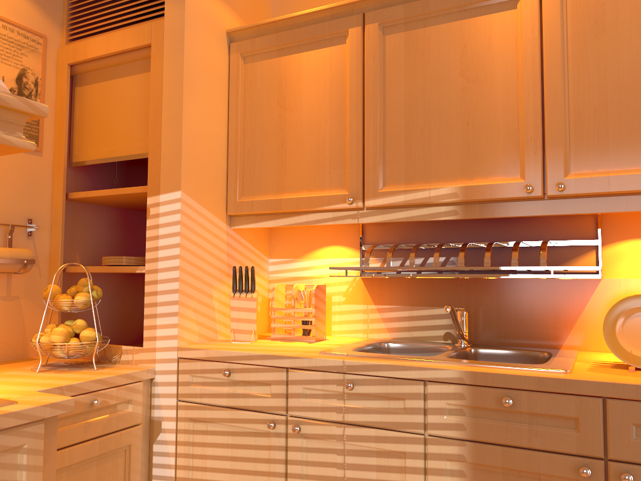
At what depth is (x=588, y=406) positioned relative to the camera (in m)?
1.37

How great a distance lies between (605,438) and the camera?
1.37 meters

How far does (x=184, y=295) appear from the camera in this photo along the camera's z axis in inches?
79.3

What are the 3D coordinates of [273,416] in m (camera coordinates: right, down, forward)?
(-0.15, 0.56, 1.78)

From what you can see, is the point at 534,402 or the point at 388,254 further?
the point at 388,254

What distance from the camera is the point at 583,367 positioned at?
156 cm

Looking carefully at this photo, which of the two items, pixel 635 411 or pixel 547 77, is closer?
pixel 635 411

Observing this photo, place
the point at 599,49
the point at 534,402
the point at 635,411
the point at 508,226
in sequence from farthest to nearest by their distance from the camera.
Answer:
the point at 508,226 > the point at 599,49 > the point at 534,402 > the point at 635,411

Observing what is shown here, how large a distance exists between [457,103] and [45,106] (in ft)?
4.12

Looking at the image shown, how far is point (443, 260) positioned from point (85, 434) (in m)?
1.39

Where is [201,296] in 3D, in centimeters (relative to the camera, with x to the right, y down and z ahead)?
(-45, 21, 210)

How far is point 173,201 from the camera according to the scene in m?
2.02

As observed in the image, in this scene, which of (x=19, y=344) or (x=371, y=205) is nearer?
(x=371, y=205)

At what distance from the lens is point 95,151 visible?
91.3 inches

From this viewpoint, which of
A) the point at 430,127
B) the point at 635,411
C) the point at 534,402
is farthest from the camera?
the point at 430,127

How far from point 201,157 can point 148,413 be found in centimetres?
96

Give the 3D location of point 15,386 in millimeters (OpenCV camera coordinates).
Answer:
(-902, 433, 1644)

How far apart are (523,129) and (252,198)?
40.4 inches

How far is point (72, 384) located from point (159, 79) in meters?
1.13

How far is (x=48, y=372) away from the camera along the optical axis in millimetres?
1892

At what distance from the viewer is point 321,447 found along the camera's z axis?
170 cm

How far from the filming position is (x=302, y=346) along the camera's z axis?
2.01m

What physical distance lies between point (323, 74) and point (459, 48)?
509 millimetres
